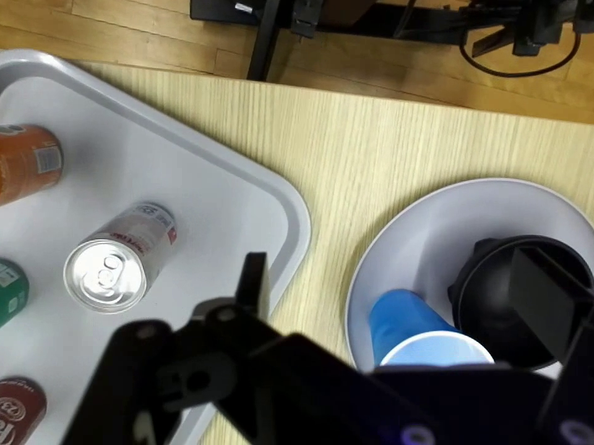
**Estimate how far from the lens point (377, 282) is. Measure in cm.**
43.0

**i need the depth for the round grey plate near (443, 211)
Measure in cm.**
41.6

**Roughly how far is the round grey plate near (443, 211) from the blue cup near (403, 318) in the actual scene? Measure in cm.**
11.1

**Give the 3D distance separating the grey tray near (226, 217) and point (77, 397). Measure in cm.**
23.1

